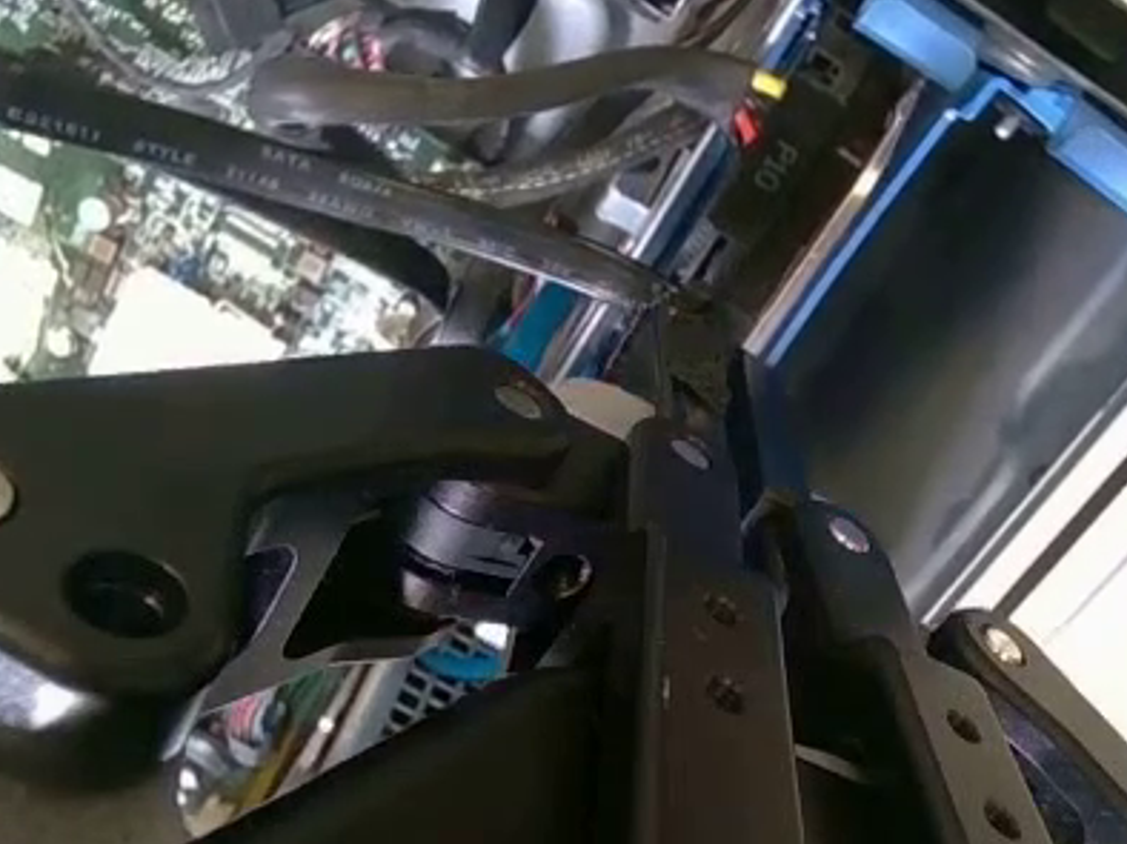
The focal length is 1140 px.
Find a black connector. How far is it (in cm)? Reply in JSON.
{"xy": [238, 12], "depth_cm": 25.7}
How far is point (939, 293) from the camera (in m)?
0.250
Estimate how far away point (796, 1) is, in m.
0.147
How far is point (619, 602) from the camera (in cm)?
9.2
